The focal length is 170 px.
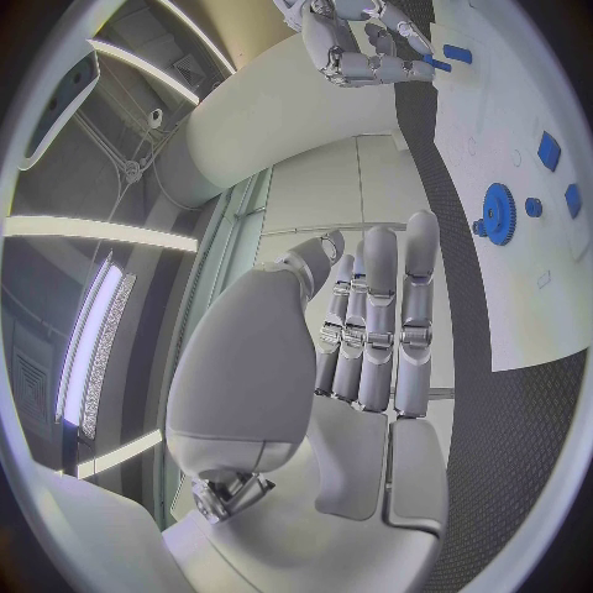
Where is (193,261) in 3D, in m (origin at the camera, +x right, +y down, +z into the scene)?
(-1.050, -0.290, 1.463)

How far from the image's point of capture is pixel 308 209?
50.46 inches

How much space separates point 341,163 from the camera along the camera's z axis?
127.3 centimetres

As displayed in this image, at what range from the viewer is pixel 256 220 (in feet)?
5.941

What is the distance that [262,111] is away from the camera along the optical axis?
0.910 meters

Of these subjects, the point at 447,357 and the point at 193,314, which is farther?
the point at 193,314

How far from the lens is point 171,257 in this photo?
148.3 cm

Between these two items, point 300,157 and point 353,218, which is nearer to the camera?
point 353,218

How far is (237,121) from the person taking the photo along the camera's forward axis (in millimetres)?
957

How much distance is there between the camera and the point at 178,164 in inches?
46.63

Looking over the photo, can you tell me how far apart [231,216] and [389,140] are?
6.210 ft

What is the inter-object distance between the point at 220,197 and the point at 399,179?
5.894 ft

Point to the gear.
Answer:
(497, 209)

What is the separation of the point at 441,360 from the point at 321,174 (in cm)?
141.3

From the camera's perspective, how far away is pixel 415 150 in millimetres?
335

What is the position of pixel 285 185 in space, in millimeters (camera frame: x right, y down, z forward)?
(-126, -848, 1459)

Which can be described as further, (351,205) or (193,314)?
(193,314)

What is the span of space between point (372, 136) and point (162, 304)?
96.27 inches
